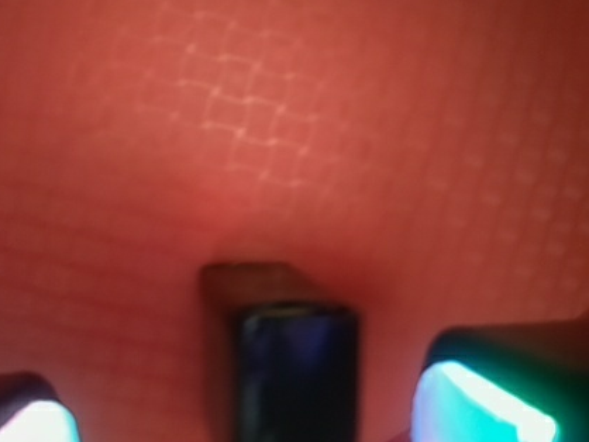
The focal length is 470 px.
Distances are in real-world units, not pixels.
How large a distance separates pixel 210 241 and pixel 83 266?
1.32 inches

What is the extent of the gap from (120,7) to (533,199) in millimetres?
126

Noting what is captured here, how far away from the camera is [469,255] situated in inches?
5.42

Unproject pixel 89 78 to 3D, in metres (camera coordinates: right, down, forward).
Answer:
(-0.051, -0.036, 0.112)

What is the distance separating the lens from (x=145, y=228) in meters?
0.118

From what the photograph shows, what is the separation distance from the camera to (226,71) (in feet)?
0.390

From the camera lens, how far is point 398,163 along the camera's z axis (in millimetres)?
131

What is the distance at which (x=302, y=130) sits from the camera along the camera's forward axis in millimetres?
124

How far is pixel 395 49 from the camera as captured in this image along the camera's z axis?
128mm

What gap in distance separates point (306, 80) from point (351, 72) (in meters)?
0.013

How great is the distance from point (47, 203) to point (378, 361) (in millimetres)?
99

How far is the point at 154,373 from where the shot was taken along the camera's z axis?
12.1cm

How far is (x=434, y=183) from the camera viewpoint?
0.133 metres

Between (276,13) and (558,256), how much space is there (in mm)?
109

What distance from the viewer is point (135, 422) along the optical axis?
0.122m

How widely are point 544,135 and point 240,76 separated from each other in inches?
3.54

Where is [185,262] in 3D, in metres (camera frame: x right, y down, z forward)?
(-0.029, 0.011, 0.120)

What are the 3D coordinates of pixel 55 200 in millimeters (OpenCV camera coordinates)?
(-60, -5, 112)
